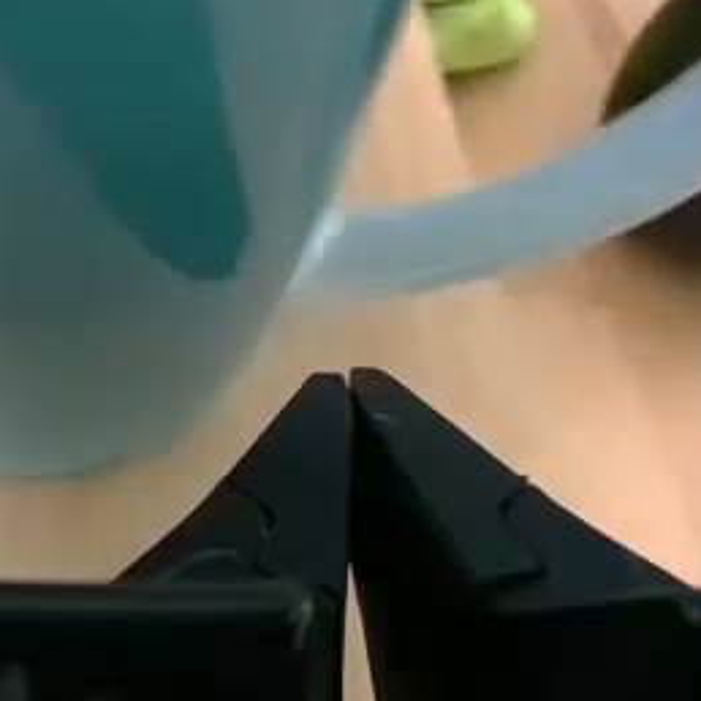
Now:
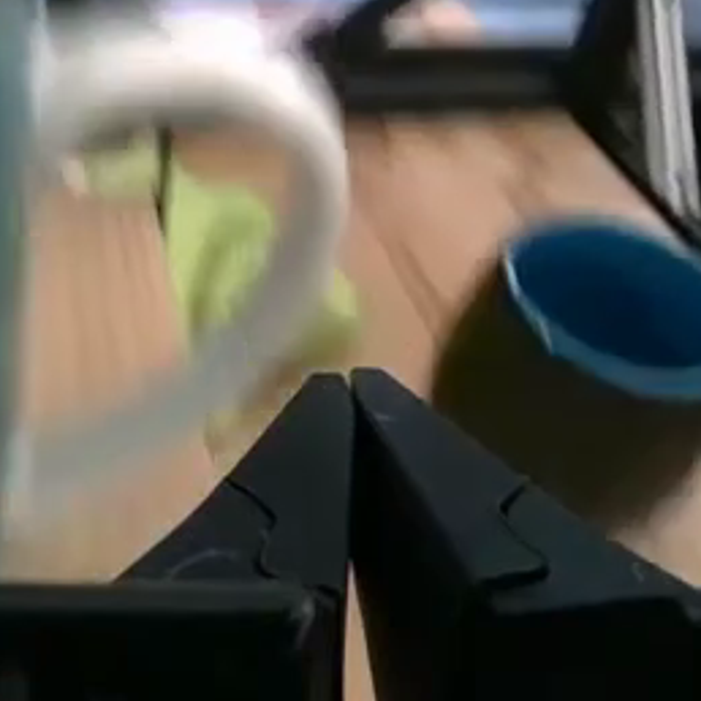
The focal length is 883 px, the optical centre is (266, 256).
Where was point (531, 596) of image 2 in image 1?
on the gripper
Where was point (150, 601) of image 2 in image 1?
on the gripper
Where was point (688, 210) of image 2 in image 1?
out of view
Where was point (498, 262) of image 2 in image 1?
out of view
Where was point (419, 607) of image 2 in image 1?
on the gripper
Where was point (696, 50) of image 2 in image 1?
out of view
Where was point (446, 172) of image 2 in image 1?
out of view
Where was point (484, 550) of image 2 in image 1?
on the gripper
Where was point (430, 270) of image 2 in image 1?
out of view
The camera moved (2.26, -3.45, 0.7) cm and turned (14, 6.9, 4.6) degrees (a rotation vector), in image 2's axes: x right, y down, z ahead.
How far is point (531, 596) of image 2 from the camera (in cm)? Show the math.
Same point in image 1: it moves with the camera, so can't triangulate
Depth ≈ 5.5 cm
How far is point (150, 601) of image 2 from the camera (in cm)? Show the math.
Same point in image 1: it moves with the camera, so can't triangulate
Depth ≈ 3.4 cm
